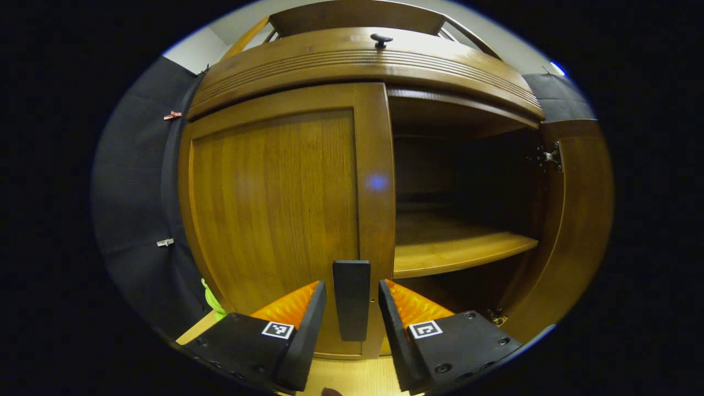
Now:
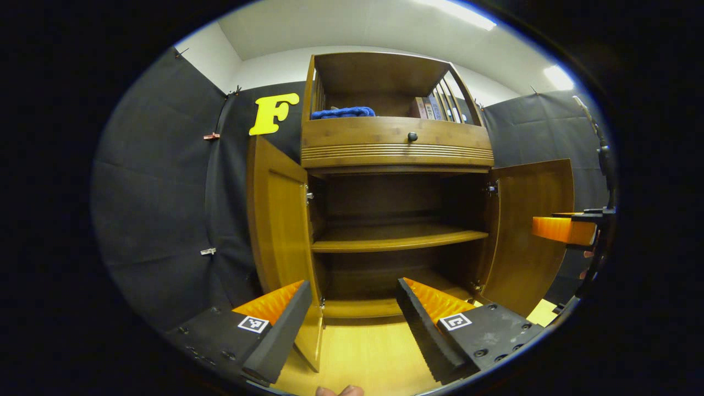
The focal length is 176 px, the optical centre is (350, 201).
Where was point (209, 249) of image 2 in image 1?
[166, 240]
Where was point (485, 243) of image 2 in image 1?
[527, 259]
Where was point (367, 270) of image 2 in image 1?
hidden
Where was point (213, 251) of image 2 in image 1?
[170, 241]
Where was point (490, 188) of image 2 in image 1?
[546, 155]
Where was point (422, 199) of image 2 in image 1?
[421, 177]
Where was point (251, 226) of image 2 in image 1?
moved
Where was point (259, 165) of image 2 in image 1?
moved
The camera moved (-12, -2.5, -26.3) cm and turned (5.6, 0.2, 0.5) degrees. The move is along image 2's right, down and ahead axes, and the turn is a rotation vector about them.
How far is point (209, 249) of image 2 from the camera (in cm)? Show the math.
Match in image 1: (166, 240)
Lens distortion: too large to triangulate
Depth ≈ 69.5 cm
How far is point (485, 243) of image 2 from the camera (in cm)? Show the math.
Match in image 1: (527, 259)
Lens distortion: too large to triangulate
Depth ≈ 41.5 cm
